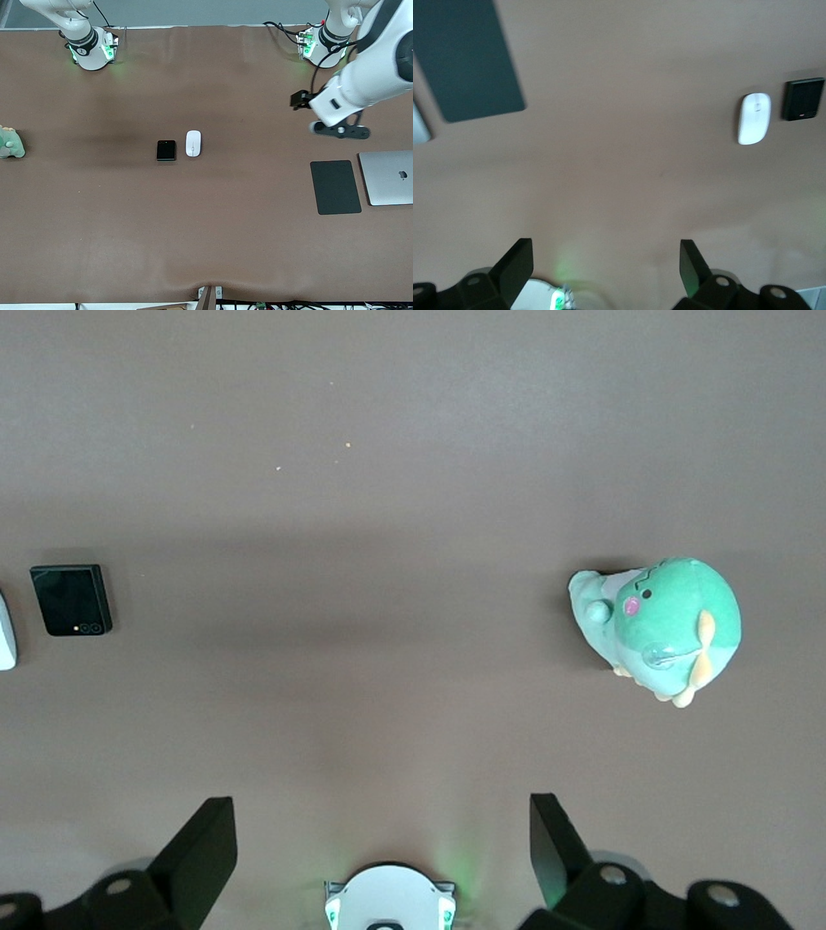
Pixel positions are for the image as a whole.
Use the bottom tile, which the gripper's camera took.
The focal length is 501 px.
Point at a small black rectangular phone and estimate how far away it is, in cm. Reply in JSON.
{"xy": [70, 599], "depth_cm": 57.2}
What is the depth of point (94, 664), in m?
0.615
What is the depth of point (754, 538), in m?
0.565
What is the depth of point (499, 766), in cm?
66.0
